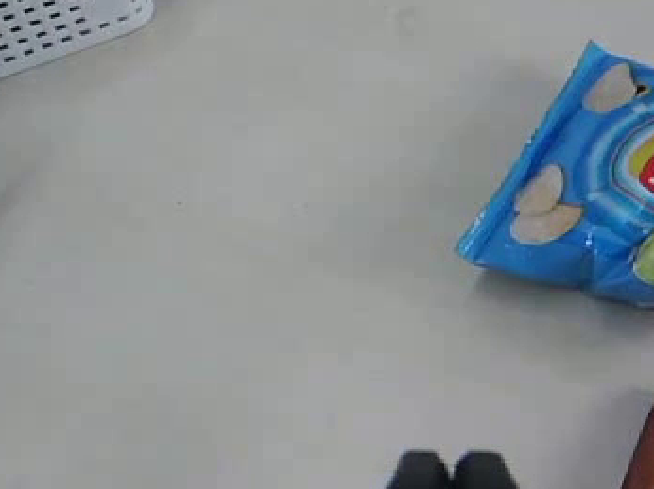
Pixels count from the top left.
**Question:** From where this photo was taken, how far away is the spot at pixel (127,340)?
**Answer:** Its depth is about 15.4 inches.

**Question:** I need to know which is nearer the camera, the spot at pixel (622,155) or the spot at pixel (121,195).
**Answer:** It's the spot at pixel (622,155).

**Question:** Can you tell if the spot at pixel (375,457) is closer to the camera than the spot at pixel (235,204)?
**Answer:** yes

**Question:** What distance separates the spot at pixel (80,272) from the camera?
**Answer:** Its depth is about 16.3 inches.

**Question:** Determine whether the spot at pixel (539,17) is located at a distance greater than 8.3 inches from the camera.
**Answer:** yes

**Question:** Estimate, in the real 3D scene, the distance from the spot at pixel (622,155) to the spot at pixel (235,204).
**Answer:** Somewhere around 6.7 inches.

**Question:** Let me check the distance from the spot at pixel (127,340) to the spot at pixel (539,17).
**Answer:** About 9.8 inches, straight-line.

